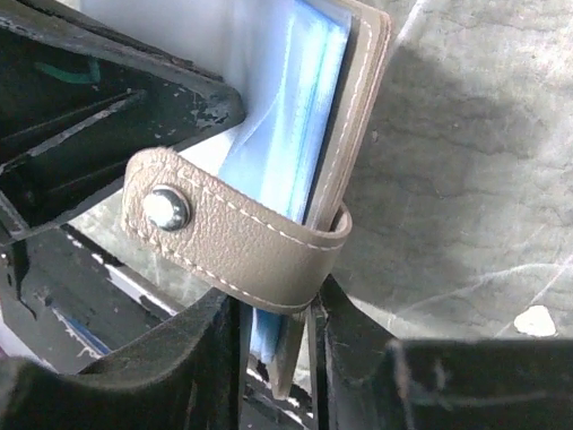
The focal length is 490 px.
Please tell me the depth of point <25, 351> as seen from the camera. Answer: Its depth is about 39.1 cm.
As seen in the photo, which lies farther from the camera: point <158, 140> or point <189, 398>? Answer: The more distant is point <158, 140>.
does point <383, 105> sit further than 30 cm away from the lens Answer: no
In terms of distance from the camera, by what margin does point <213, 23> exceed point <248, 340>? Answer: Point <213, 23> sits 3.9 cm further back.
